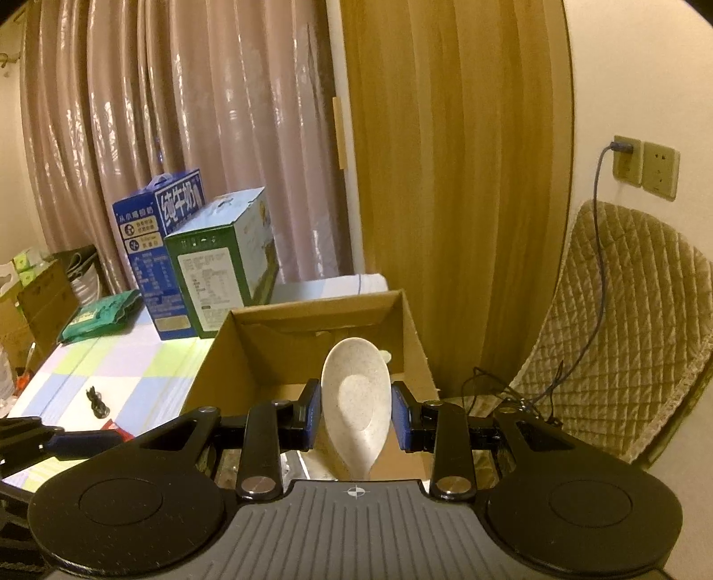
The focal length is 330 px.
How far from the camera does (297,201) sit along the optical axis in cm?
140.5

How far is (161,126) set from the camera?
113.7 cm

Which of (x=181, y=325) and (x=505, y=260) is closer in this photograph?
(x=181, y=325)

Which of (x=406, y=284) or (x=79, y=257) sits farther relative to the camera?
(x=79, y=257)

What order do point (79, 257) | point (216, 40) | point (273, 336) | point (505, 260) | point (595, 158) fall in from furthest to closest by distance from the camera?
1. point (79, 257)
2. point (216, 40)
3. point (505, 260)
4. point (595, 158)
5. point (273, 336)

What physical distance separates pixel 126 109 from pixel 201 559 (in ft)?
5.794

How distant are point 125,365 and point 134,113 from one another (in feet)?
4.292

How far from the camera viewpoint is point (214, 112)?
3.977 ft

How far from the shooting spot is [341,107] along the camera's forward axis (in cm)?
83.4

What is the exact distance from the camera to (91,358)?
53.8 cm

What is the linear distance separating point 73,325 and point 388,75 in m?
0.872

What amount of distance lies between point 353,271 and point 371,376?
146.9cm

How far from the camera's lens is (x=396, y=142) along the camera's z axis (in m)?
0.581

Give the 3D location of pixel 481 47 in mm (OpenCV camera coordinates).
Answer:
(250, -517, 475)

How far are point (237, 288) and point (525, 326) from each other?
2.412ft

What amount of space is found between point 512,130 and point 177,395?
796 millimetres

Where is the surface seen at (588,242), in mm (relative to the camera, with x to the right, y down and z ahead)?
(464, -132, 540)

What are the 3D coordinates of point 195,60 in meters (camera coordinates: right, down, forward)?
(-0.710, -1.106, 1.047)

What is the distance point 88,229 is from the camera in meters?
1.363

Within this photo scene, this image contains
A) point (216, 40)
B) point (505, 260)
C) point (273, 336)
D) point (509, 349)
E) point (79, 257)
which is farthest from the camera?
point (79, 257)

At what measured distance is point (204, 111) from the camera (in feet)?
3.906

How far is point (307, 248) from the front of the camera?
1.518 metres

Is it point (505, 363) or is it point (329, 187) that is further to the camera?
point (329, 187)
